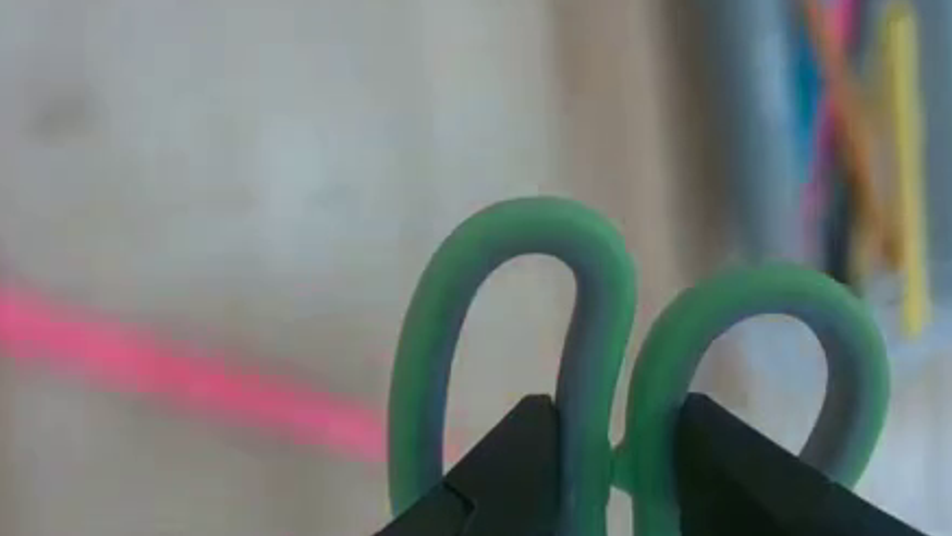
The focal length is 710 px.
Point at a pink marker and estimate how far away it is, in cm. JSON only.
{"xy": [105, 347], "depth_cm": 14.0}
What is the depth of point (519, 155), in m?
0.20
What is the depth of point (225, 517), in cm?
15.4
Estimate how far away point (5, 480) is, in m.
0.13
